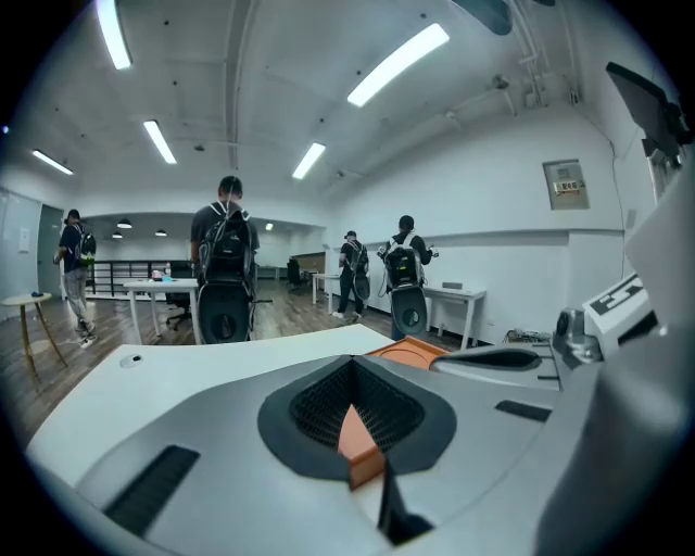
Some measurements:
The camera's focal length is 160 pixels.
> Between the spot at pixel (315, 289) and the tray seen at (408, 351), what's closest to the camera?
The tray seen at (408, 351).
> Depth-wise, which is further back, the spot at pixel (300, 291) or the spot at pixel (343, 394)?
The spot at pixel (300, 291).
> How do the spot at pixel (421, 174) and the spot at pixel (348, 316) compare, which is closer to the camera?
The spot at pixel (421, 174).
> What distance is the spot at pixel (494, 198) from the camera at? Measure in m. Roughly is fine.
1.5 meters.
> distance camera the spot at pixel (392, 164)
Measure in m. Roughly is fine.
2.8 meters.
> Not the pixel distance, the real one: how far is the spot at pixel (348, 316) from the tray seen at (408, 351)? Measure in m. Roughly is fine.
2.9 meters.
